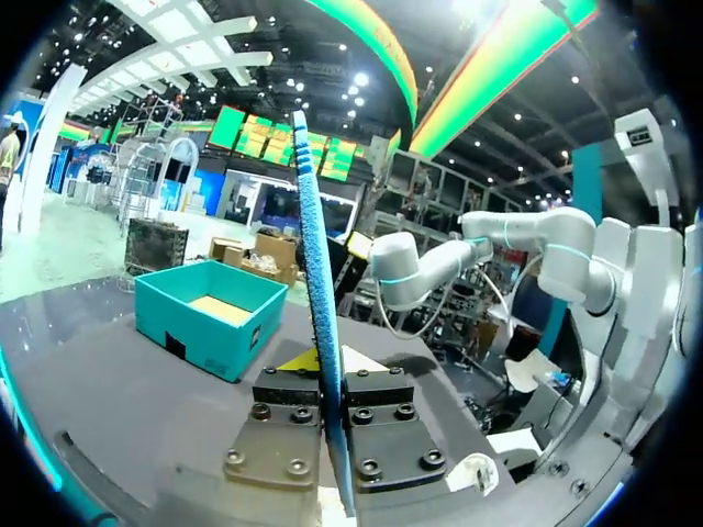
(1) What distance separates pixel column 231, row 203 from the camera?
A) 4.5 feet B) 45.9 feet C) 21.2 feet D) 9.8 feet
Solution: C) 21.2 feet
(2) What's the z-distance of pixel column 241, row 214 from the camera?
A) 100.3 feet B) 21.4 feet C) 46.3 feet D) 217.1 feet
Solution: B) 21.4 feet
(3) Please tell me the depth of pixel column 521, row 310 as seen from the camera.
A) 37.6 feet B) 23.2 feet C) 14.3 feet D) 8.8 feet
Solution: C) 14.3 feet
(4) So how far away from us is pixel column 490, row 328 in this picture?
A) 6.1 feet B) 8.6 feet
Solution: B) 8.6 feet
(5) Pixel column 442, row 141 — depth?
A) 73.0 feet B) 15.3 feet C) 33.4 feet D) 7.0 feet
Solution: B) 15.3 feet
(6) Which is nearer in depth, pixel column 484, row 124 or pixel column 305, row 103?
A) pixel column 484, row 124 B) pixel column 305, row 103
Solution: A) pixel column 484, row 124
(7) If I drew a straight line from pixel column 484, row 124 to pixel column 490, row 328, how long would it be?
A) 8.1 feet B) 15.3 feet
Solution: B) 15.3 feet
